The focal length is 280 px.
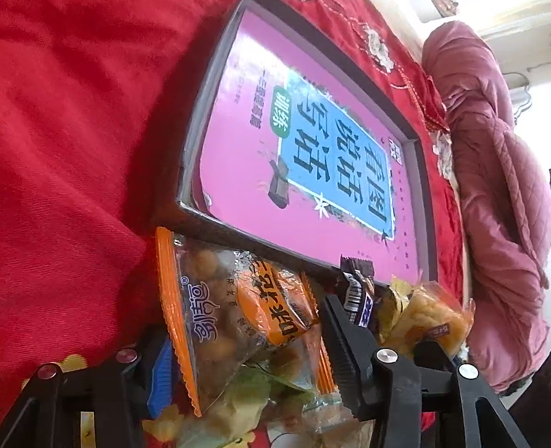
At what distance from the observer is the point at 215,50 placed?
13.5cm

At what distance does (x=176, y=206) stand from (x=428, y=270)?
303mm

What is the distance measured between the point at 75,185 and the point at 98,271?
3.9 centimetres

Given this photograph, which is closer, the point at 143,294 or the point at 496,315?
the point at 143,294

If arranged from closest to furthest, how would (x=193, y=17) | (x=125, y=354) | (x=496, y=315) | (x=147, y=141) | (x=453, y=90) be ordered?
(x=125, y=354)
(x=147, y=141)
(x=193, y=17)
(x=496, y=315)
(x=453, y=90)

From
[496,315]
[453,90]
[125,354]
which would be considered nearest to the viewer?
[125,354]

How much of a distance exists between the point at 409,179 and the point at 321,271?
0.882ft

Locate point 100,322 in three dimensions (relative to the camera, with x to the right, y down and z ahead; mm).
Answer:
(-70, 40, 94)

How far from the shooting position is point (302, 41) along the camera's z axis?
0.245 m

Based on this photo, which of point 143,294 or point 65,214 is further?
point 143,294

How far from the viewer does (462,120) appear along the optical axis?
26.30 inches

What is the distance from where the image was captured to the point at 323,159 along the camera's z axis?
22.8cm

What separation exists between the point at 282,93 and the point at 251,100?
39 mm

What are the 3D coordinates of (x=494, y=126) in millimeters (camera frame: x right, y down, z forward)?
(588, -259, 562)

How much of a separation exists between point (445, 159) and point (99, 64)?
0.636 meters

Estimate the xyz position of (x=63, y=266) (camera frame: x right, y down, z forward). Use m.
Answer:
(-0.079, 0.016, 0.084)

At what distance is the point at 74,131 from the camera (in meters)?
0.103

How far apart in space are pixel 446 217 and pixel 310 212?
411 millimetres

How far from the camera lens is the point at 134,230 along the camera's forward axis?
119mm

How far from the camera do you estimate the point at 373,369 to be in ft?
0.236

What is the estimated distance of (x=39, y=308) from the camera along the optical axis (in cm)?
7.6

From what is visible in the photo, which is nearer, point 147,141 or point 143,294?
point 143,294

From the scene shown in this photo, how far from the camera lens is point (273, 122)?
0.198 metres
